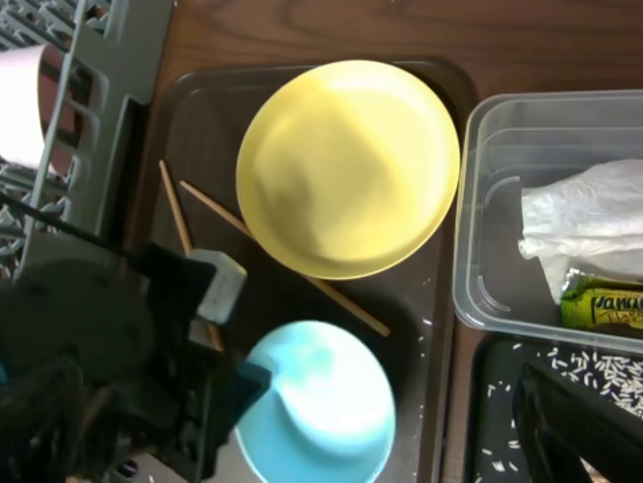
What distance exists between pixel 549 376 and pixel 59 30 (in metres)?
0.506

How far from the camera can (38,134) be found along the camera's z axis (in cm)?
34.3

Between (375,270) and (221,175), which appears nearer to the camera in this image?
(375,270)

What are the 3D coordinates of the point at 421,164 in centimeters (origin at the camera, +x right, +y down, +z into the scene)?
(7.9, -6.2, 35.5)

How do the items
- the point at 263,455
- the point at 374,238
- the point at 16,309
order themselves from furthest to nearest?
1. the point at 374,238
2. the point at 263,455
3. the point at 16,309

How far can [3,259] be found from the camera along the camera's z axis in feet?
1.459

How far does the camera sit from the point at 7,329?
142 millimetres

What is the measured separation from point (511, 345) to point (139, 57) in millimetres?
425

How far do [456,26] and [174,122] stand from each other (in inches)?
10.86

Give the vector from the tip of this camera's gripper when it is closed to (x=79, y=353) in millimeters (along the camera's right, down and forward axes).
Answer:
(-83, 7, 60)

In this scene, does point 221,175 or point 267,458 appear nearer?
point 267,458

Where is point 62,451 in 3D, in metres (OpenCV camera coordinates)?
(-0.052, 0.042, 0.084)

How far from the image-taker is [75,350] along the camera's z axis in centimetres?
15.4

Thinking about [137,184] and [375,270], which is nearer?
[375,270]

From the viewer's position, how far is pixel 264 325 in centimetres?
37.2

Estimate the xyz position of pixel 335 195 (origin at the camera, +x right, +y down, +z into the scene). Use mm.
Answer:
(11, -39, 372)

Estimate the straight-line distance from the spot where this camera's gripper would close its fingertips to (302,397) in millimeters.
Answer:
251

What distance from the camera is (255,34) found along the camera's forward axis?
426 millimetres

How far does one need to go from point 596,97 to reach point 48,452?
0.302 metres

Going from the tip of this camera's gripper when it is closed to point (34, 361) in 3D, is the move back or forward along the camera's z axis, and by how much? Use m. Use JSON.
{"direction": "forward", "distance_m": 0.047}

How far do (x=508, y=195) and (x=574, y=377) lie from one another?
5.28 inches

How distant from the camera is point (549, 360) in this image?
0.312 meters

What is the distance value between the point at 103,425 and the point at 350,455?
17.5 centimetres

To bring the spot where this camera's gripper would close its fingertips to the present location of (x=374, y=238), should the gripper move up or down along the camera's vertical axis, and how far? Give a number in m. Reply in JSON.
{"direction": "up", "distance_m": 0.037}

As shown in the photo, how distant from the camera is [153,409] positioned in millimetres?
232

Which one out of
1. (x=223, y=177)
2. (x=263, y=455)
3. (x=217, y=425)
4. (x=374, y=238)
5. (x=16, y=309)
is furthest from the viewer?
(x=223, y=177)

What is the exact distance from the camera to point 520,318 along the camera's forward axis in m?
0.316
